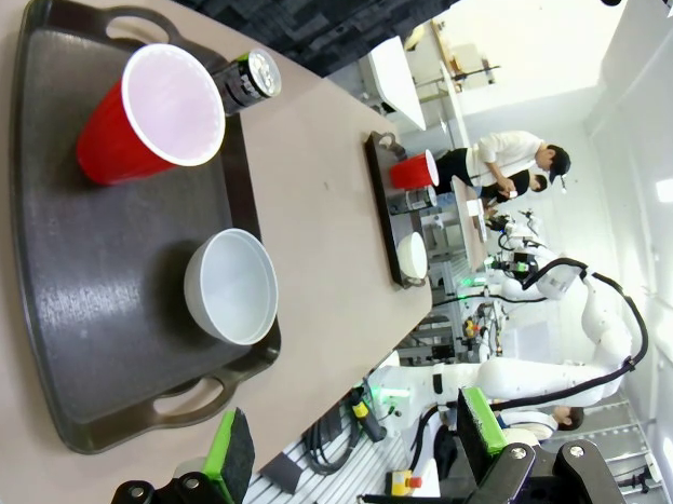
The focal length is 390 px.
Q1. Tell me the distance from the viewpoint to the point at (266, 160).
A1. Approximately 56.8 centimetres.

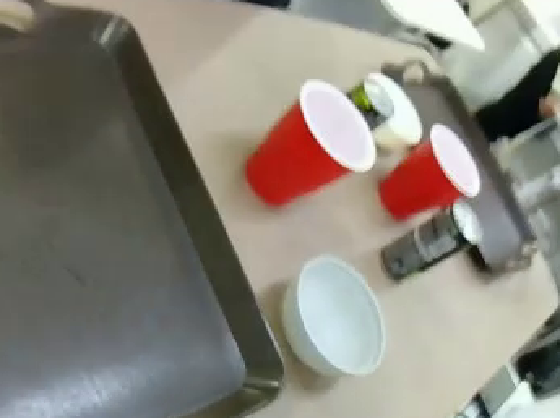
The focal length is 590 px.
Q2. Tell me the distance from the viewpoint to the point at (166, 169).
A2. Approximately 53.1 centimetres.

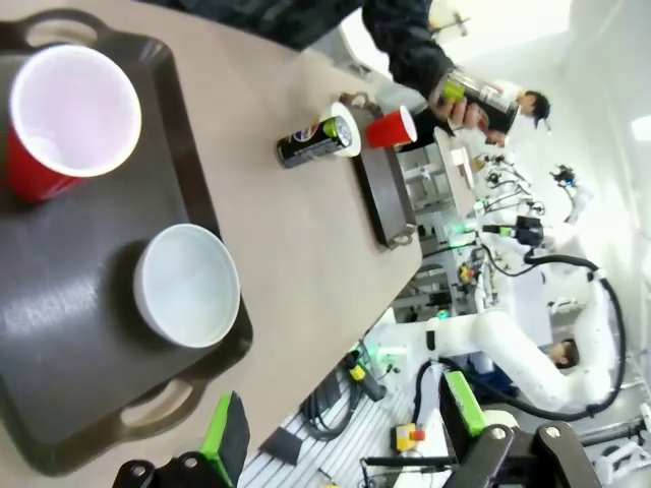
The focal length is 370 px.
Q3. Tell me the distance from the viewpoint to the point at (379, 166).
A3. Approximately 94.2 centimetres.

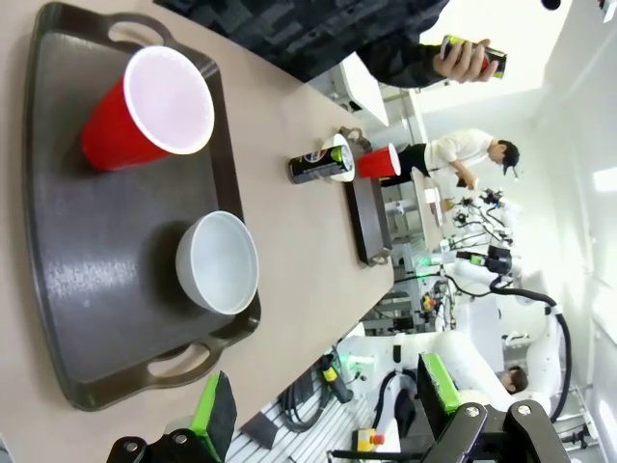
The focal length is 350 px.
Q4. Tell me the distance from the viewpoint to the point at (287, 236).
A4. Approximately 64.4 centimetres.

